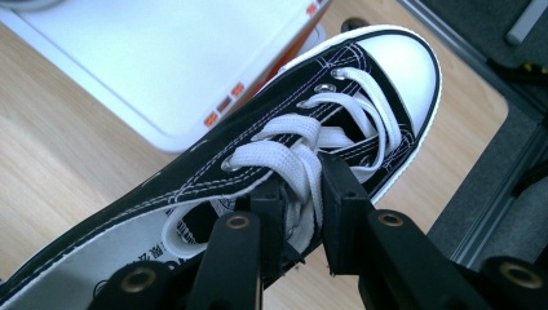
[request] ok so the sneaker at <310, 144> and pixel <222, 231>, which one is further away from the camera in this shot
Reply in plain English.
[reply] It would be the sneaker at <310, 144>.
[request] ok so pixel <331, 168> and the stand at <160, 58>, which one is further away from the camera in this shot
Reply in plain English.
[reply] It would be the stand at <160, 58>.
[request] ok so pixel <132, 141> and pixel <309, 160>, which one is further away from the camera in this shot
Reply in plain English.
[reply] It would be pixel <132, 141>.
